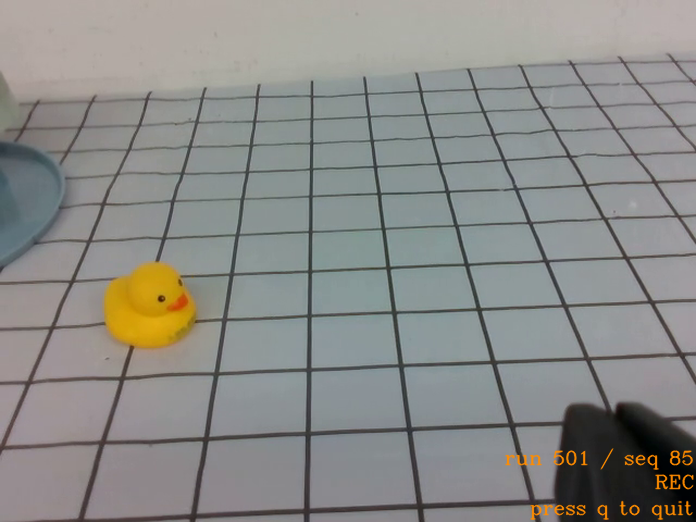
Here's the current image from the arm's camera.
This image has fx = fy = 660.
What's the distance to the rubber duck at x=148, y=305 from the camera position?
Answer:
31.9 centimeters.
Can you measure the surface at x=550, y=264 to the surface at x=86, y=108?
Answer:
37.0 centimeters.
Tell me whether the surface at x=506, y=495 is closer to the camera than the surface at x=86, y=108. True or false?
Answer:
True.
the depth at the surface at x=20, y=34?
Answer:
49.8 centimeters.
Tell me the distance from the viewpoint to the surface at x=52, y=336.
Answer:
34.1 centimeters.
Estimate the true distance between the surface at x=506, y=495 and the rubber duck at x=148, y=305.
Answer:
18.4 centimeters.
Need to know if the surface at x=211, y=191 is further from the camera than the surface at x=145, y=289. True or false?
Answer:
True.
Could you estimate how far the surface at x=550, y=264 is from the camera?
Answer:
37.7 centimeters.
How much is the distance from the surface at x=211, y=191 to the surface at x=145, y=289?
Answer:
13.3 centimeters.
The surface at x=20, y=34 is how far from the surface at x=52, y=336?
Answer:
27.9 centimeters.
